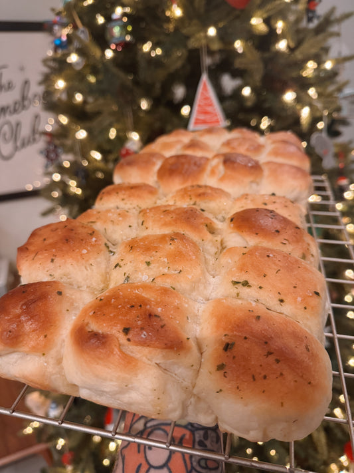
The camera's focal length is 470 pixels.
The segment joining the ornament hanging string at (204, 58) and the christmas ornament at (206, 107) has a length of 79 millimeters.
In this image, the depth of the spot at (123, 90) is roughly 829 millimeters.
Looking through the camera, the christmas ornament at (206, 107) is about 814 millimeters away.
From the lens, the ornament hanging string at (204, 58) is about 796 millimeters away.
